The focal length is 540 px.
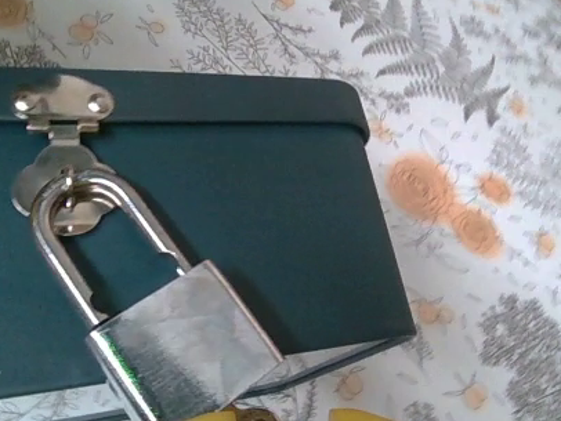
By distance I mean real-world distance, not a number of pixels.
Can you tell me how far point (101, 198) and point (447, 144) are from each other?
27.4 centimetres

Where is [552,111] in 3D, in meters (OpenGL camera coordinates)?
(0.200, 0.073, -0.399)

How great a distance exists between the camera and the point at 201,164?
13.4 cm

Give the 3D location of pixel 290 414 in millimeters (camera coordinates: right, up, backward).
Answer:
(5, -92, -239)

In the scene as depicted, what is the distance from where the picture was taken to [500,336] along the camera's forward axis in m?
0.294

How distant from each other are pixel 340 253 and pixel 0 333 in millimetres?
79

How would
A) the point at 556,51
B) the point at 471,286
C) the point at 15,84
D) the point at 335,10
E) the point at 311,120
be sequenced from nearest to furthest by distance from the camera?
1. the point at 15,84
2. the point at 311,120
3. the point at 471,286
4. the point at 335,10
5. the point at 556,51

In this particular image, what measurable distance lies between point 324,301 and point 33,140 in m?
0.077

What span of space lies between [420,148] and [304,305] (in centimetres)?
23.5

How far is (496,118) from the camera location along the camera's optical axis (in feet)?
1.230

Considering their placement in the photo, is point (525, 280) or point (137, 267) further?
point (525, 280)

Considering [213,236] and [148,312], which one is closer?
[148,312]

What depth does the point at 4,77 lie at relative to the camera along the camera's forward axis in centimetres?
12.6

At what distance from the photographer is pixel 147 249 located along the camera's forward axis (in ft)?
0.395

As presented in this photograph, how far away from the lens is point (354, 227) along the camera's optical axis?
0.142 metres

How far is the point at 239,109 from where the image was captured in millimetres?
143

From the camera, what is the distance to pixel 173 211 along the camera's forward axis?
4.95 inches

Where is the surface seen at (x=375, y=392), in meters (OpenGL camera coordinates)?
(0.045, -0.088, -0.256)

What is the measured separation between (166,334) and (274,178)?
0.054m

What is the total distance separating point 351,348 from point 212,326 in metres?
0.046

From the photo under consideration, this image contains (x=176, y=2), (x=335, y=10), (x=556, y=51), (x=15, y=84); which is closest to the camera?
(x=15, y=84)

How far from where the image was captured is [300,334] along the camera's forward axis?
4.84 inches
